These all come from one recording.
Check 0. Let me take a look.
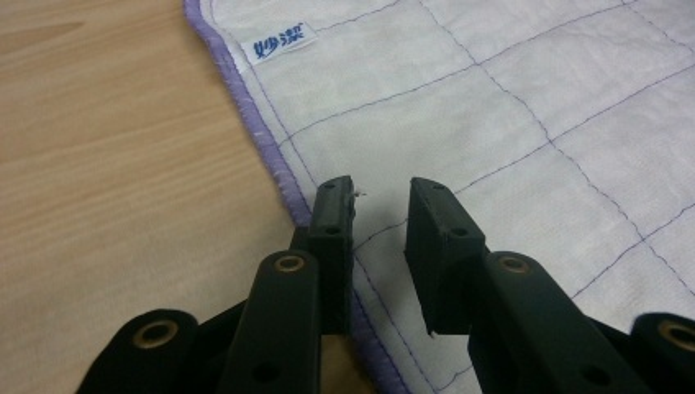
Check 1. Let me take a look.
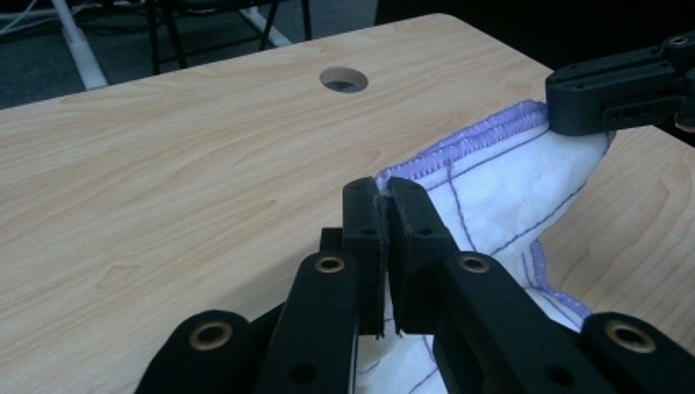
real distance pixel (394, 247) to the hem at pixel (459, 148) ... 0.052 m
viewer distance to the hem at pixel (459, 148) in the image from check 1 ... 0.121 m
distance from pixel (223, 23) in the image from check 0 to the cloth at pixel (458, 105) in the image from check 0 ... 0.105 m
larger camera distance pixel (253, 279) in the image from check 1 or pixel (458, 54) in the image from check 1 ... pixel (458, 54) in the image from check 1
